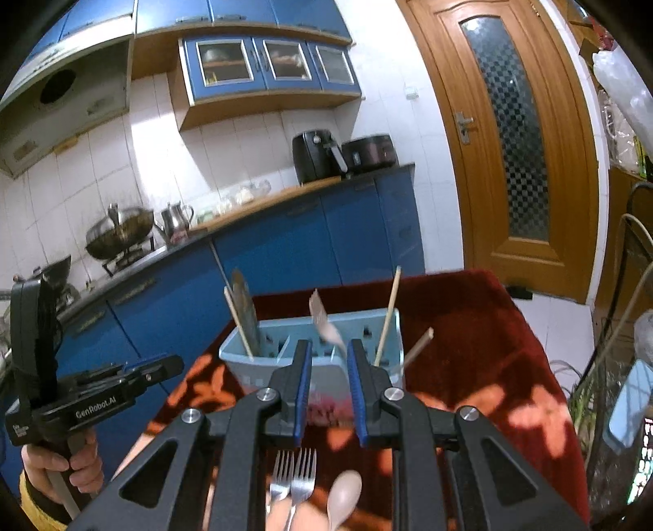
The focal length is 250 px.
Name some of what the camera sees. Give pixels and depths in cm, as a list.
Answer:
- light blue three-part caddy (254, 363): 22.7 cm
- spoon (345, 494): 16.7 cm

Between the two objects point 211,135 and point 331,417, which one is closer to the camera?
point 331,417

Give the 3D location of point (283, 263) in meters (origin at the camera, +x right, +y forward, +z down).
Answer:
(-0.162, 0.907, -0.073)

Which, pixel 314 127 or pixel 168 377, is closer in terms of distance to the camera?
pixel 168 377

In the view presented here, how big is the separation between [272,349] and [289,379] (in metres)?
0.225

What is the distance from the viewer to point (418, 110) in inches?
44.48

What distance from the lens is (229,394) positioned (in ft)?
1.157

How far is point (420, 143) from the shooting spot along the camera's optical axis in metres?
1.247

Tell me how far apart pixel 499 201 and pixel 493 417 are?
1312mm

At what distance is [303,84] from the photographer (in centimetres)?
99.7

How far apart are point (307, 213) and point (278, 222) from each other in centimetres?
13.4

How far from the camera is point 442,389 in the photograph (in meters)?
0.263

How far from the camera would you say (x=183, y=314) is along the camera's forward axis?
2.247ft

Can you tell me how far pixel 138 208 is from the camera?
671 mm

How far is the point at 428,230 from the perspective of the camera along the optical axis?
4.973ft

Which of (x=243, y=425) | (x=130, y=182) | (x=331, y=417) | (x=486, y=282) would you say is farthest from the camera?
(x=130, y=182)

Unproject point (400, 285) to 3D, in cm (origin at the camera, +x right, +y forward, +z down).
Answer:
(14.6, 48.7, 0.4)

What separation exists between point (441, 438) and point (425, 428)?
10 millimetres
